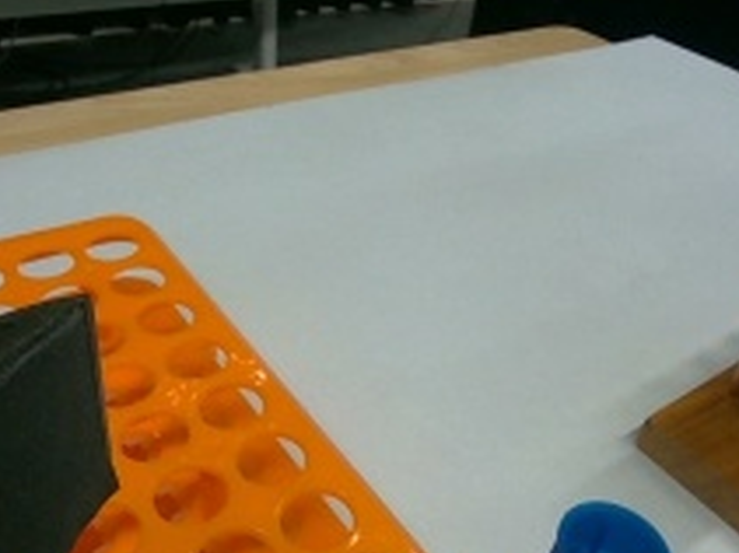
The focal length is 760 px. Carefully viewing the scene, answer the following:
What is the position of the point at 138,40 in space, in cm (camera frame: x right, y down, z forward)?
(-66.0, -67.6, 222.2)

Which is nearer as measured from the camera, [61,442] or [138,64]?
[61,442]

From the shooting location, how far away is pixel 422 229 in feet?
1.287

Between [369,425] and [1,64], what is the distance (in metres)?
2.045

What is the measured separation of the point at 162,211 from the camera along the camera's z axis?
1.250 ft

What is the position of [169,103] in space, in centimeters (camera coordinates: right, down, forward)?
(-13.6, -11.8, 52.9)

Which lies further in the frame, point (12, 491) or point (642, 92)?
point (642, 92)

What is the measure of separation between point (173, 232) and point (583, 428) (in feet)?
0.682

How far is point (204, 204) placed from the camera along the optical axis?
0.391 meters

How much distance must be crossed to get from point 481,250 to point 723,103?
319 millimetres

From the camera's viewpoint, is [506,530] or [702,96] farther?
[702,96]

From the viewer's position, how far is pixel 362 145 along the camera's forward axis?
46.1 cm

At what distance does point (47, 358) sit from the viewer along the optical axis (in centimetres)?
7.6

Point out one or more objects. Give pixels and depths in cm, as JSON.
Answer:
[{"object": "orange tube rack", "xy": [187, 456], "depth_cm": 19.8}]

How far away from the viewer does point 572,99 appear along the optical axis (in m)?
0.554

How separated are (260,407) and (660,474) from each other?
0.149 meters

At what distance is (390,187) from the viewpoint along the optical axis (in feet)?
1.387

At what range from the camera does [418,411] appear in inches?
11.24
